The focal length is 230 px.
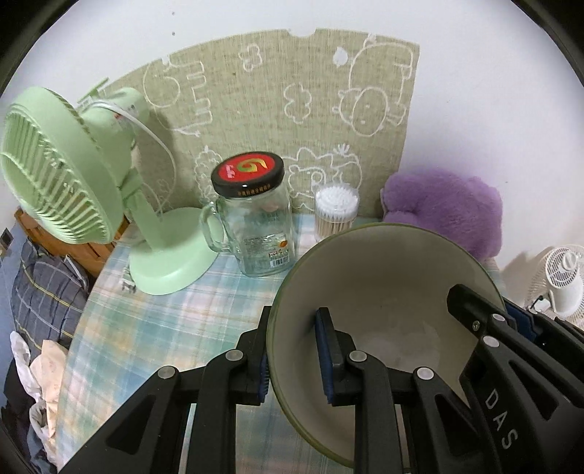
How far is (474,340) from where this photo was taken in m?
0.095

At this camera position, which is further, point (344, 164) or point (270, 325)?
point (344, 164)

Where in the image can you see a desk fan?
[73, 190]

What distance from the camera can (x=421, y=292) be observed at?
130mm

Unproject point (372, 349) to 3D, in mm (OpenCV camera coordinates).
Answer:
(53, 66, 138)

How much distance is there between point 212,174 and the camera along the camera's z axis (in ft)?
0.654

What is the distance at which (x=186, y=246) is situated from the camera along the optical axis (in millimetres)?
305

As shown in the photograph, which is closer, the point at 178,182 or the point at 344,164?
the point at 344,164

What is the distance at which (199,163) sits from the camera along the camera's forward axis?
317 millimetres

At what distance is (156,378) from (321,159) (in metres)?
0.312

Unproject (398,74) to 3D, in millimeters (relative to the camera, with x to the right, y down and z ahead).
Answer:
(126, -219, 185)

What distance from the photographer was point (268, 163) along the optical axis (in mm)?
204

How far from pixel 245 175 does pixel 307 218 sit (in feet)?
0.593

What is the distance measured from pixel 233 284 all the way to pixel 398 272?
215 millimetres

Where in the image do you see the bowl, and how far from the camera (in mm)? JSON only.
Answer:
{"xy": [394, 284], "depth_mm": 135}

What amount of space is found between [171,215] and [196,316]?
0.659ft

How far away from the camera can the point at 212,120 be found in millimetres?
260

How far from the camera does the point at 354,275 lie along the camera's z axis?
0.131 meters

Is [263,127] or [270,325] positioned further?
[263,127]
